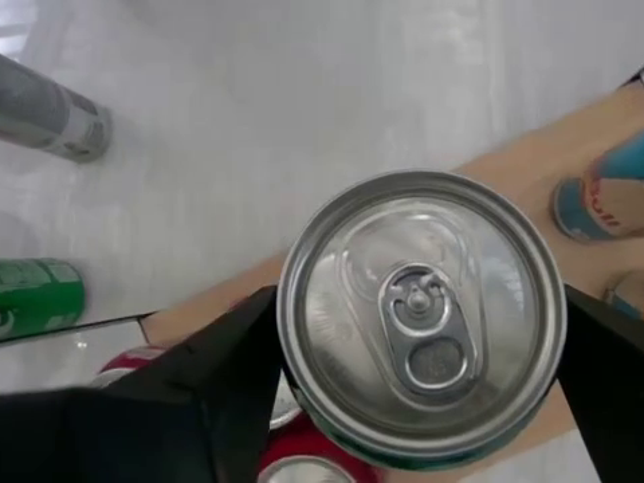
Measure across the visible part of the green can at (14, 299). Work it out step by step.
Physical span ≈ 5.8 cm
Edge pixels: (13, 259), (16, 337)
Span in pixels = √((16 − 13)² + (337 − 259)²) = 78 px
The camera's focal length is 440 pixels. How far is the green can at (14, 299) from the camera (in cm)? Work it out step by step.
Distance = focal length × physical span ÷ span in pixels = 440 × 5.8 ÷ 78 = 32.7 cm
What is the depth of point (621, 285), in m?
0.277
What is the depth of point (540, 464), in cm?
33.2
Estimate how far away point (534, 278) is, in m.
0.091
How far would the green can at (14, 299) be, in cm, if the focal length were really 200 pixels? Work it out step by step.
Distance = focal length × physical span ÷ span in pixels = 200 × 5.8 ÷ 78 = 14.9 cm
